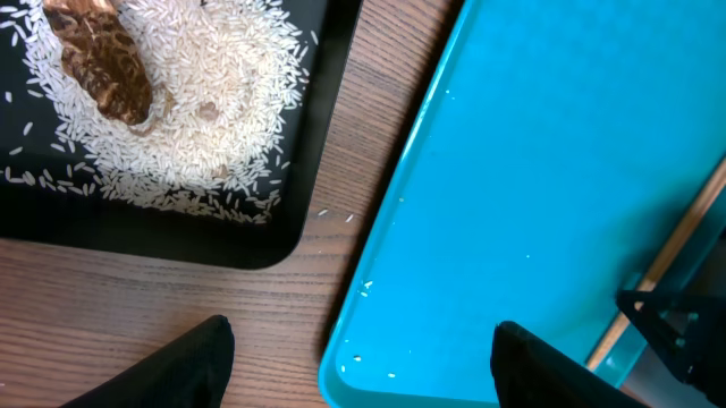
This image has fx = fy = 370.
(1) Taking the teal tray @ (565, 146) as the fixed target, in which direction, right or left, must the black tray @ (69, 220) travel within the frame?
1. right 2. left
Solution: 1.
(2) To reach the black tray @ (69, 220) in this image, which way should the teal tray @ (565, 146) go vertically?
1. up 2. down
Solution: 2.
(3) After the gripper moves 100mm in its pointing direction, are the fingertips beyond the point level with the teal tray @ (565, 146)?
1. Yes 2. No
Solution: 2.
